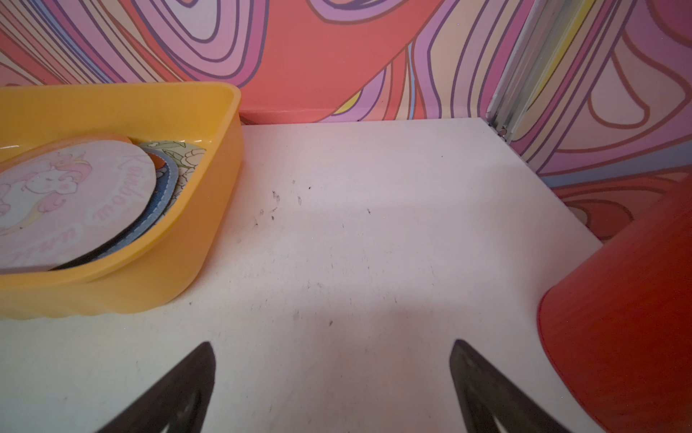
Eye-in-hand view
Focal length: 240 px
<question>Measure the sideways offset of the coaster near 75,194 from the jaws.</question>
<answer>23.8 centimeters to the left</answer>
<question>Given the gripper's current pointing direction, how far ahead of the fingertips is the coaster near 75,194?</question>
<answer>13.9 centimeters</answer>
